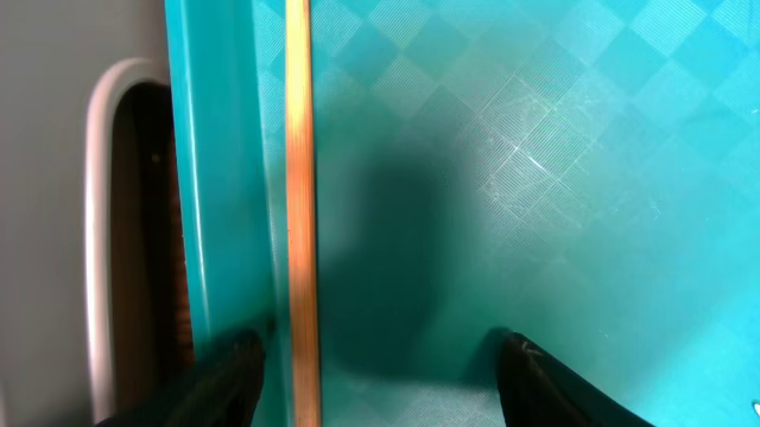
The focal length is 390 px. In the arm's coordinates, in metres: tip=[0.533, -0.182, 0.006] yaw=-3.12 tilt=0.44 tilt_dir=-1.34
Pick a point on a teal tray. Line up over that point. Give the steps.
Teal tray: pixel (536, 141)
Where the gripper would land: (380, 340)
Error right in the picture ~ 0.038 m
Error up in the picture ~ 0.052 m
Picture right, in the arm's axes = (cos(yaw), sin(yaw)) = (cos(-3.12), sin(-3.12)) = (-1.000, -0.022)
Picture up, in the arm's axes = (-sin(yaw), cos(yaw)) = (0.022, -1.000)
Move = error right * picture right + error up * picture up = 0.038 * (-1.000, -0.022) + 0.052 * (0.022, -1.000) = (-0.037, -0.053) m
Target = tip + move = (0.533, -0.182) + (-0.037, -0.053) = (0.496, -0.235) m
Distance to move = sqrt((-0.037)**2 + (-0.053)**2) = 0.065 m
Lined up already (within 0.02 m)? 0.065 >= 0.02, so no
